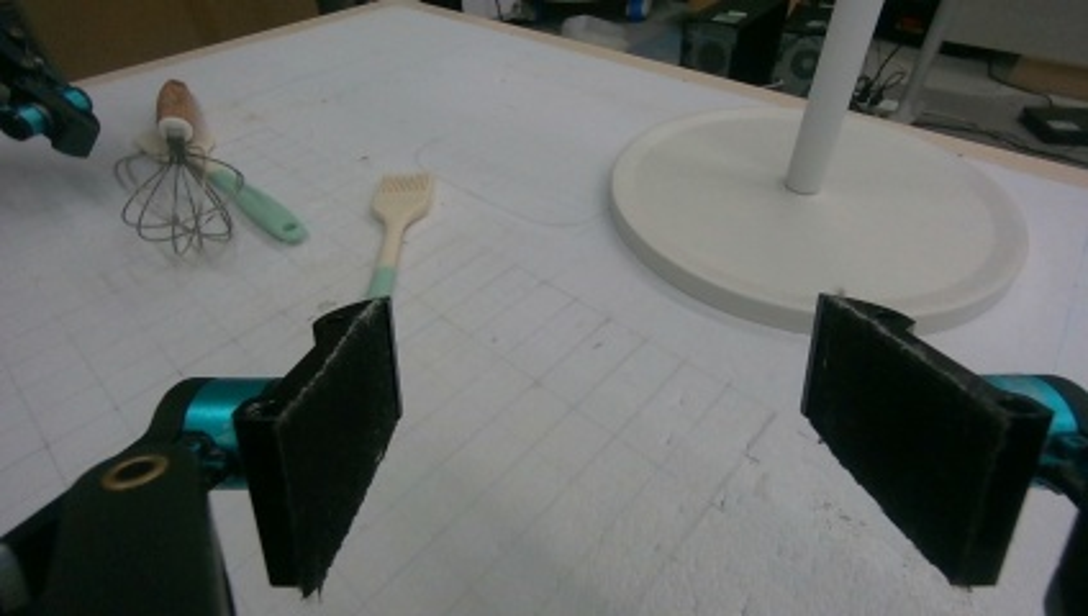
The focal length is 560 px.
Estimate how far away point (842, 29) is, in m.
0.246
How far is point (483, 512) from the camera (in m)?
0.183
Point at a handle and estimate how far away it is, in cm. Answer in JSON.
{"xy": [270, 214], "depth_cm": 31.7}
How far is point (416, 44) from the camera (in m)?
0.541
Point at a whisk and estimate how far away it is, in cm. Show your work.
Location: (175, 211)
Edges: (124, 207), (206, 155)
Size in the image = √((206 − 124)² + (207 − 155)²) = 97 px
Physical size ≈ 6.0 cm
Distance = focal length × physical size ÷ size in the image = 560 × 6.0 ÷ 97 = 34.6 cm
